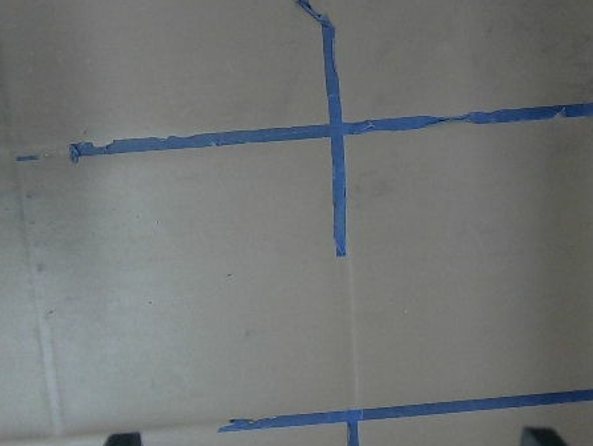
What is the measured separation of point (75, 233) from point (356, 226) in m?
0.22

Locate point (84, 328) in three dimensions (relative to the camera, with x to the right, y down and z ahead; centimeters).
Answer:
(-17.3, 8.6, 49.8)

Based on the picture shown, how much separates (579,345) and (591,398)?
5.0 centimetres

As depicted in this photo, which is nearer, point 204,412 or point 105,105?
point 105,105

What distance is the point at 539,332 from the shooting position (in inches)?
20.28

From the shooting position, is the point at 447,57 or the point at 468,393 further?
the point at 468,393

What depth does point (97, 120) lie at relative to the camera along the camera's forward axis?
472mm

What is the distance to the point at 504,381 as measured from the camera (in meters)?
0.52

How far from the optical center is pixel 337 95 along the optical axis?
47.6 centimetres

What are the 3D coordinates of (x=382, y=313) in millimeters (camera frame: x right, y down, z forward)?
(70, 74, 507)

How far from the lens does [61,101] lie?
1.537 feet

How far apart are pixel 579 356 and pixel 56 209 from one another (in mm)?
445

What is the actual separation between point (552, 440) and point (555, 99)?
0.40 m

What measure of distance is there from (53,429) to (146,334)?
0.12m

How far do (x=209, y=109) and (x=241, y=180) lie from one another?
0.06 meters

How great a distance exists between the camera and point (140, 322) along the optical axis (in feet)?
1.64

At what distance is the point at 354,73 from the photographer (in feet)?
1.56

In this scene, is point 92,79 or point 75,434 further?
point 75,434

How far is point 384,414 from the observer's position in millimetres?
521

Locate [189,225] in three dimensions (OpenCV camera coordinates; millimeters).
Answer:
(-85, 2, 488)

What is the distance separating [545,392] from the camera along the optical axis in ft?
1.72
